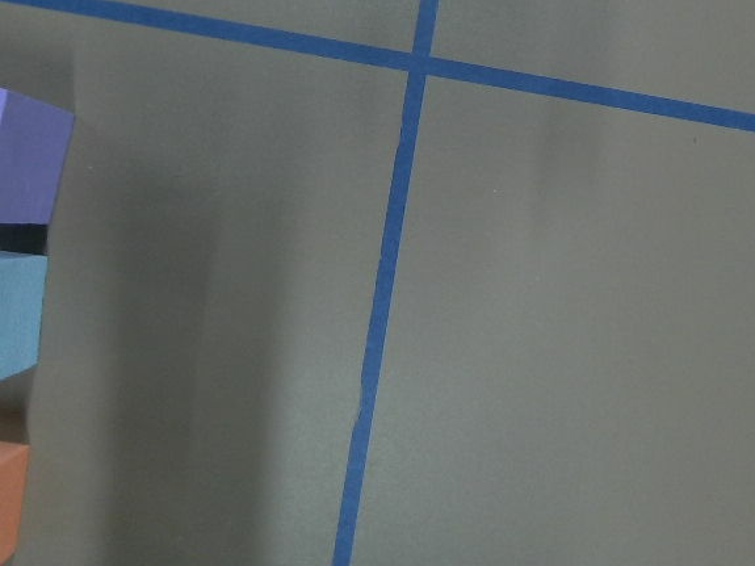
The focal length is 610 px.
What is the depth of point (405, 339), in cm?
34.5
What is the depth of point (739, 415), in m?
0.363
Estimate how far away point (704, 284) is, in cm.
35.7
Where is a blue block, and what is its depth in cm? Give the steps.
Position in the image: (20, 317)
Endpoints: (23, 255), (23, 372)
Size in pixels = 372 - 255 = 117 px
Real size ~ 6.4 cm
Depth = focal length * real size / size in pixels = 610 * 6.4 / 117 = 33.4 cm
